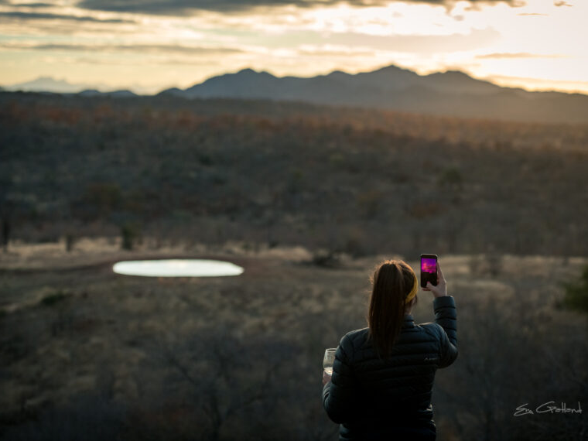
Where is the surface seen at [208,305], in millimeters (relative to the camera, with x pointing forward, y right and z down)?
(18858, -2586, 2586)

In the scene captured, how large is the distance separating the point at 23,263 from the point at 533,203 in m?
30.4

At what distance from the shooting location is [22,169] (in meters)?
42.9

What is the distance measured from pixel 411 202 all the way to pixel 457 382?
1034 inches

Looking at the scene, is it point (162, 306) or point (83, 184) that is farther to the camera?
point (83, 184)

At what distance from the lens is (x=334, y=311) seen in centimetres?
1802

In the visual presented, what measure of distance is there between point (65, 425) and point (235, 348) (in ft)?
13.2

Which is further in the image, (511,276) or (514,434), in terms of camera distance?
(511,276)

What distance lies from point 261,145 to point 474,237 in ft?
84.1

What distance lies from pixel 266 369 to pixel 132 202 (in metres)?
25.0

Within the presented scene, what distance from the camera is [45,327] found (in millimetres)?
17230

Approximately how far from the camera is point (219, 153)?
48.7 m

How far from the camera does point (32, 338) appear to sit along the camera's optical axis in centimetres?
1692

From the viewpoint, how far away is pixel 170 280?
2047cm

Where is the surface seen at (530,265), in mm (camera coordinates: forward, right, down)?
(23443, 8883, 1701)

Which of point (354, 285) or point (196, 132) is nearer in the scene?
point (354, 285)

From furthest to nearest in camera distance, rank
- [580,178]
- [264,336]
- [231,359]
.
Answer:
1. [580,178]
2. [264,336]
3. [231,359]

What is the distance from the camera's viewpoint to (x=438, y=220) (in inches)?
1344

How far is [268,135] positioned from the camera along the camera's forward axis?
54967 millimetres

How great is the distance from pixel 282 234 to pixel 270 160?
1839cm

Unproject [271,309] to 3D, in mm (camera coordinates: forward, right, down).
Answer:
(18796, -665, 2694)

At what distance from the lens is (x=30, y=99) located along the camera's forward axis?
2304 inches

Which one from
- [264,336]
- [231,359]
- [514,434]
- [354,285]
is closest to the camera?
[514,434]
